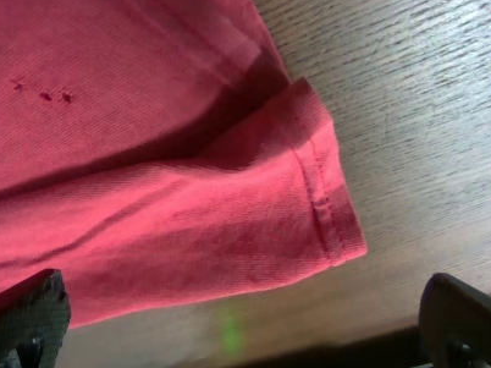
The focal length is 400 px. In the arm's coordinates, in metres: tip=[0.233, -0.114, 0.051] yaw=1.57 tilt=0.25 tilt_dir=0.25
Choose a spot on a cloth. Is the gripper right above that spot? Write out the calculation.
Cloth: pixel (97, 142)
Going straight down, the gripper lands at: (236, 180)
Offset right in the picture ~ -0.045 m
Offset up in the picture ~ 0.007 m
Picture right, in the arm's axes = (cos(yaw), sin(yaw)) = (cos(1.57), sin(1.57)) = (0.001, 1.000)
Picture up, in the arm's axes = (-sin(yaw), cos(yaw)) = (-1.000, 0.001)
Move = offset right * picture right + offset up * picture up = -0.045 * (0.001, 1.000) + 0.007 * (-1.000, 0.001) = (-0.007, -0.045) m
New position = tip + move = (0.233, -0.114) + (-0.007, -0.045) = (0.226, -0.159) m
Distance to move = sqrt((-0.007)**2 + (-0.045)**2) = 0.046 m
Lined up (within 0.02 m)? 0.046 >= 0.02, so no
